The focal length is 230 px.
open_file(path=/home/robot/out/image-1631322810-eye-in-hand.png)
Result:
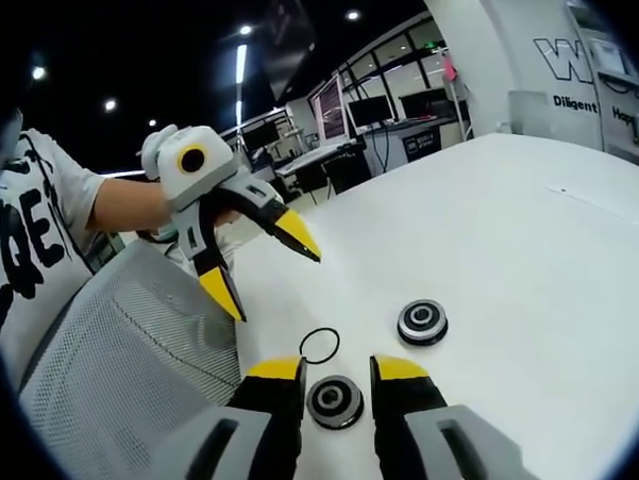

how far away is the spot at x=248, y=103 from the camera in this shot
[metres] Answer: 4.02 m
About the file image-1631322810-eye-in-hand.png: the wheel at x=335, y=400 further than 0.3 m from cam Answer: nope
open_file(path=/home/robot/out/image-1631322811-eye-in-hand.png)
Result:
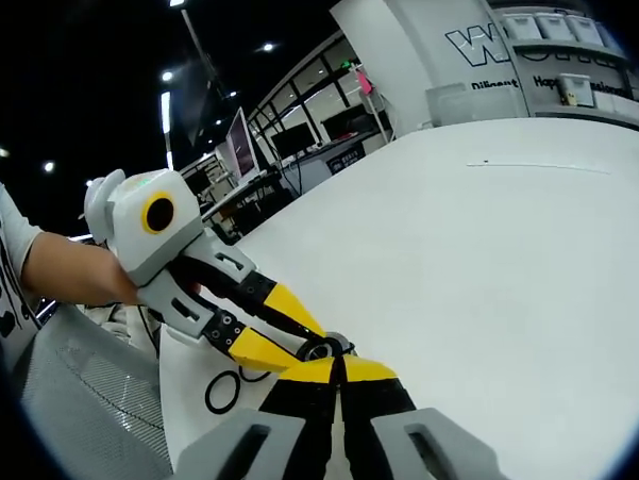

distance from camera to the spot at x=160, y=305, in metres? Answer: 0.12 m
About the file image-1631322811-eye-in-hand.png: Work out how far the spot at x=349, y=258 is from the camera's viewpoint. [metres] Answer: 0.25 m
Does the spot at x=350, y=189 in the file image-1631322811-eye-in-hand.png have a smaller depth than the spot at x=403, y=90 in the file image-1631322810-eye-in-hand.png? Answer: yep
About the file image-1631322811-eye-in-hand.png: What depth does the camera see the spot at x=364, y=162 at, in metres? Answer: 0.69 m
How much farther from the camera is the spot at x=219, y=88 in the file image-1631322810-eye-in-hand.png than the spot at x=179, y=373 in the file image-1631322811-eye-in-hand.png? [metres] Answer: 2.85 m
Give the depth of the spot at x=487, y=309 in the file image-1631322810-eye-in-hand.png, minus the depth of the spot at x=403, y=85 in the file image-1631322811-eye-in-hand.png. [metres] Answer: -1.70 m
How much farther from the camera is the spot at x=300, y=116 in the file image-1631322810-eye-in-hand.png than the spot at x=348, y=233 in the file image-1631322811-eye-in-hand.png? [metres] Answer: 4.53 m
